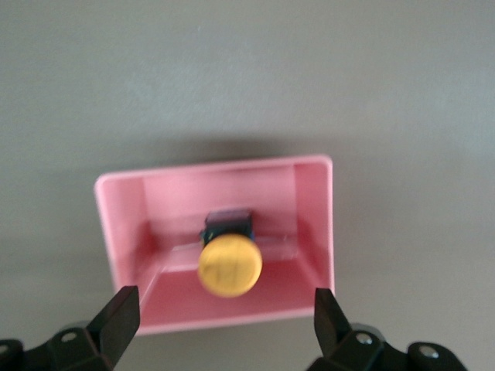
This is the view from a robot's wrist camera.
Q: Report fingertip-to-pink bin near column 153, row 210 range. In meters, please. Roughly is fine. Return JSON.
A: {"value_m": 0.12}
Q: Robot, is the yellow button under 0.009 metres from your finger tips? Return JSON.
A: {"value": false}
